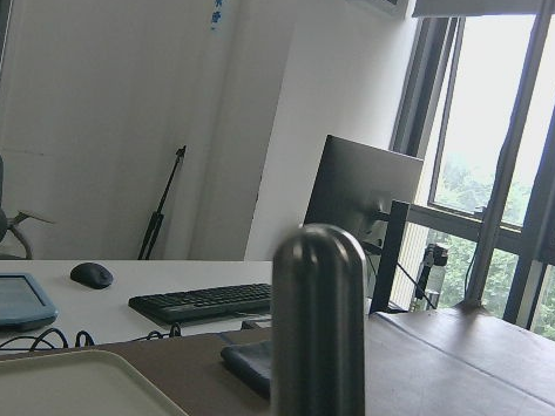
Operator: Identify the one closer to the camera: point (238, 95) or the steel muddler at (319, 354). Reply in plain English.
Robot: Between point (238, 95) and the steel muddler at (319, 354), the lens is nearest to the steel muddler at (319, 354).
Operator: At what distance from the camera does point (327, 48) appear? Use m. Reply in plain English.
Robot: Point (327, 48) sits 2.616 meters from the camera.
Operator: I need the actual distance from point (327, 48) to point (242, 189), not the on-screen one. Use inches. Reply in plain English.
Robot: A straight line from point (327, 48) to point (242, 189) would be 31.4 inches long.
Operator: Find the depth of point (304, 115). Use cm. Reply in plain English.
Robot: In this image, the depth of point (304, 115) is roughly 259.8 centimeters.
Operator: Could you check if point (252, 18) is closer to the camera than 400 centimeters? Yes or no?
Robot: Yes.
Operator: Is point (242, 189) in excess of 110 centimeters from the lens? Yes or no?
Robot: Yes.
